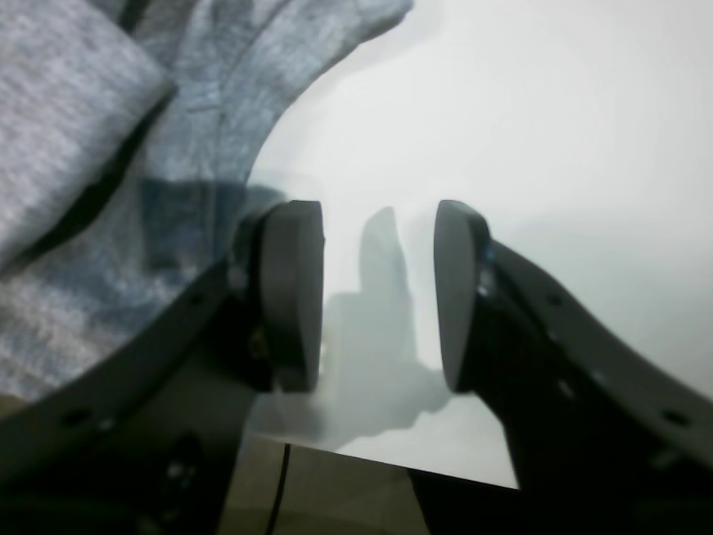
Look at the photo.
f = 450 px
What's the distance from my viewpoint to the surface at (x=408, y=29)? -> 13.0 centimeters
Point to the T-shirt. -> (x=1, y=88)
